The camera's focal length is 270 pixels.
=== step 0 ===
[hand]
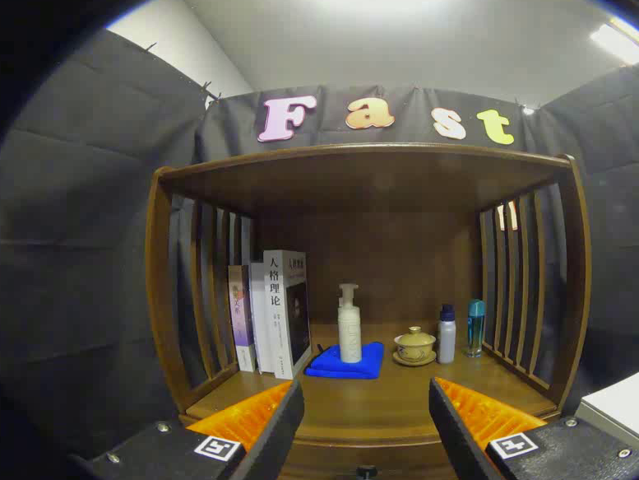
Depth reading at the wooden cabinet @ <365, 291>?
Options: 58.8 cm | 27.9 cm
58.8 cm

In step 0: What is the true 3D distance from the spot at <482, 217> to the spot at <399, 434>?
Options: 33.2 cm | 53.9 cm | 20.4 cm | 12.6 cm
53.9 cm

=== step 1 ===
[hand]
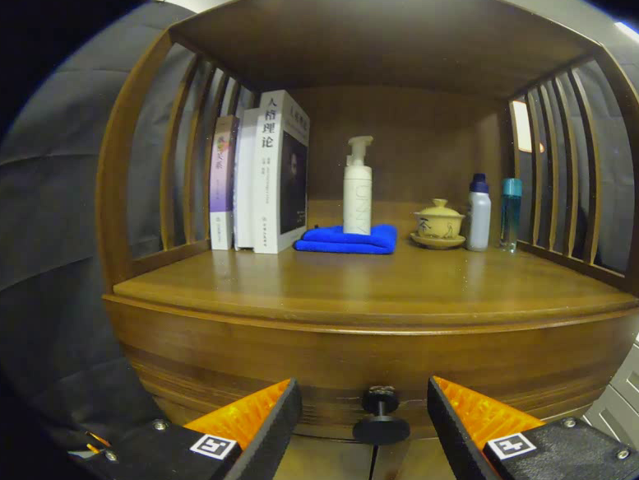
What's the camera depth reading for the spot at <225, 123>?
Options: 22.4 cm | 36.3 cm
36.3 cm

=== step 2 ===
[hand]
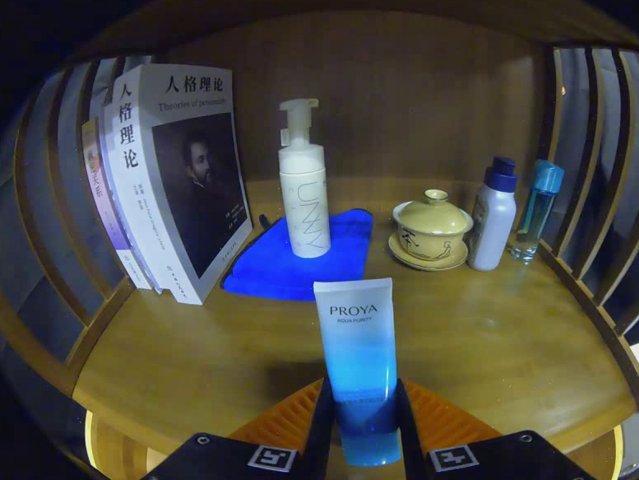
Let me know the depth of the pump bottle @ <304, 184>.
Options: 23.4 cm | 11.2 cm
23.4 cm

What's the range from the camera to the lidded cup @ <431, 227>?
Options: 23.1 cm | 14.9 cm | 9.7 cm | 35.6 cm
23.1 cm

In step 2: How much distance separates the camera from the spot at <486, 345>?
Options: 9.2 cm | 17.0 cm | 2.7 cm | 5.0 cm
17.0 cm

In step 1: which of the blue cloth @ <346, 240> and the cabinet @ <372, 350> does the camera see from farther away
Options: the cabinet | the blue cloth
the blue cloth

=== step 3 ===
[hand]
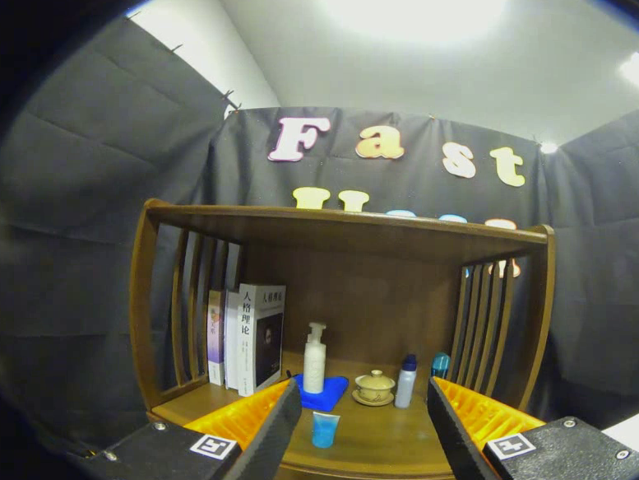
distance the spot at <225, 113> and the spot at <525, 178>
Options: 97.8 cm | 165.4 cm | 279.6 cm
165.4 cm

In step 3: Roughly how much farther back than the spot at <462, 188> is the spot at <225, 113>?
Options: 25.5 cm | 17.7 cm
25.5 cm

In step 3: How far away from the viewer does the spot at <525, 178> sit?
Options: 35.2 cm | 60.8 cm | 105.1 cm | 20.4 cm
105.1 cm

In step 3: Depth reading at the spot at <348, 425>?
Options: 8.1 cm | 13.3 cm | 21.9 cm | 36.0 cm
36.0 cm

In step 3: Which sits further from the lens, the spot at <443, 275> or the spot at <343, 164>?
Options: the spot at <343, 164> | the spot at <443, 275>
the spot at <343, 164>

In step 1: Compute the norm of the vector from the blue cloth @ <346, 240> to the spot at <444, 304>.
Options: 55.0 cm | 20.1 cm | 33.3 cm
20.1 cm

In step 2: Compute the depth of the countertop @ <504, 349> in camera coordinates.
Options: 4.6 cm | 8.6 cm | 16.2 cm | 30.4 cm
16.2 cm

